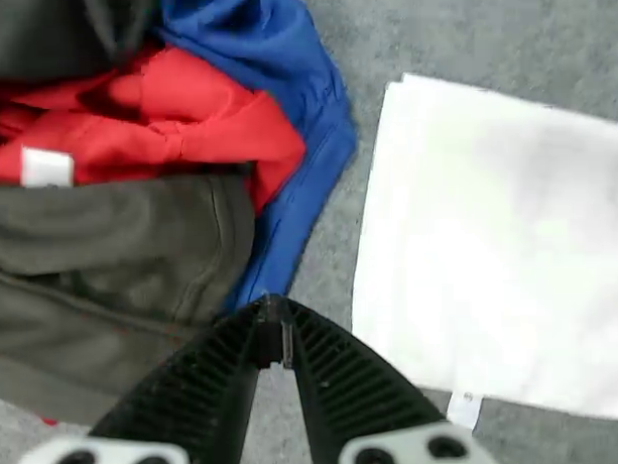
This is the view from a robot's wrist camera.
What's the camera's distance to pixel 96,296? 18.4 cm
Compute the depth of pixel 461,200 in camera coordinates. 21.9 cm
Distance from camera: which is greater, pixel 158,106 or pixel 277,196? pixel 277,196
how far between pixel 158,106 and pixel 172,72 1.4 cm
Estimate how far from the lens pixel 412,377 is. 23.9 cm
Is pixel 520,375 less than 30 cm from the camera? yes
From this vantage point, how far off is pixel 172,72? 17.4 cm
